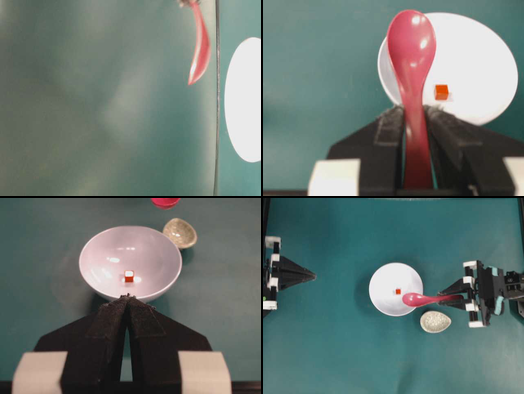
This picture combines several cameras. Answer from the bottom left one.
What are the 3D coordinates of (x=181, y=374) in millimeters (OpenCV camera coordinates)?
(14, 20, 66)

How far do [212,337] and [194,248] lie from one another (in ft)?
0.454

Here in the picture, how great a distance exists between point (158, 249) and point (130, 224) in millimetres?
112

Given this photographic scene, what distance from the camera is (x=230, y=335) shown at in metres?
0.269

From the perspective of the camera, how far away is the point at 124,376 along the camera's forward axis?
242 mm

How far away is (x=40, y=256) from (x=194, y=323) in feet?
0.714

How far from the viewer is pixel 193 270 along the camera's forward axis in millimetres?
328

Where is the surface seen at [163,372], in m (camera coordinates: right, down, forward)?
(0.010, 0.020, 0.067)

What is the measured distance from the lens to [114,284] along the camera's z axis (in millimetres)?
293

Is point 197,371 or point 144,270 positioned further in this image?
point 144,270

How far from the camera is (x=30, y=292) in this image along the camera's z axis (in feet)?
1.016

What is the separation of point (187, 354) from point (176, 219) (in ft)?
1.056

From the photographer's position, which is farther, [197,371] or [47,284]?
[47,284]

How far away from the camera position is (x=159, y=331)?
0.275 ft

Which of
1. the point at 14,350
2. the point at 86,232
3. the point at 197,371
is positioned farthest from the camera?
the point at 86,232

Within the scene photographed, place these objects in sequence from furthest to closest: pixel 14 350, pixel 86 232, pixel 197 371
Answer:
pixel 86 232 > pixel 14 350 > pixel 197 371

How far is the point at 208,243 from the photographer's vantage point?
358mm

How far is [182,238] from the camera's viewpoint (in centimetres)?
35.8

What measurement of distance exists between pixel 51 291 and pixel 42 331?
0.182 feet

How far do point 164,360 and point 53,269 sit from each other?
28.6 centimetres

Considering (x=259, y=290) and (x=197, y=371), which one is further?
(x=259, y=290)

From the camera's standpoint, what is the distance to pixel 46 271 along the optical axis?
33.1 centimetres

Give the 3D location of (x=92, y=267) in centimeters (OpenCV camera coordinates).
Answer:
(-3.5, -2.8, 27.6)
